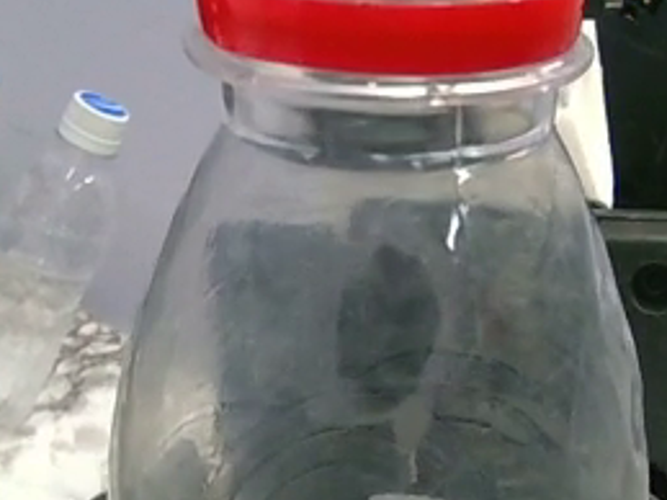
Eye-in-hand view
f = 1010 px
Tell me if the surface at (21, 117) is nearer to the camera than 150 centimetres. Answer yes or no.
Yes

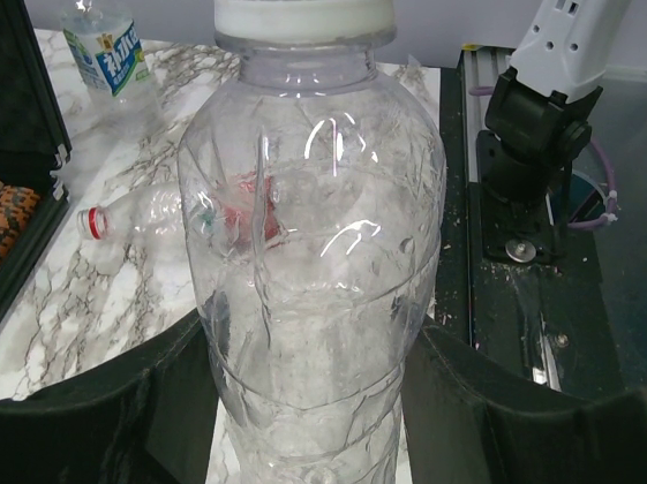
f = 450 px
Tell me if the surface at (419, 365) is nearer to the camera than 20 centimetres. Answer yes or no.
Yes

